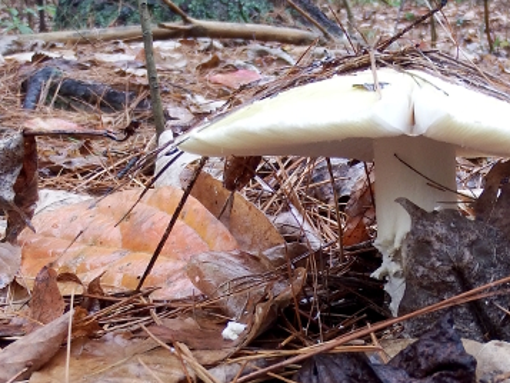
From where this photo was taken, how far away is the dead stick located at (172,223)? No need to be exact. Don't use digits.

twenty-four centimetres

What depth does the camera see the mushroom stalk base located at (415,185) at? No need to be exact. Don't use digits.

twenty-three centimetres

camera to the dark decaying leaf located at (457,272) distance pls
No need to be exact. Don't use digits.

twenty-two centimetres

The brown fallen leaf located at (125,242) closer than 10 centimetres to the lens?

nope

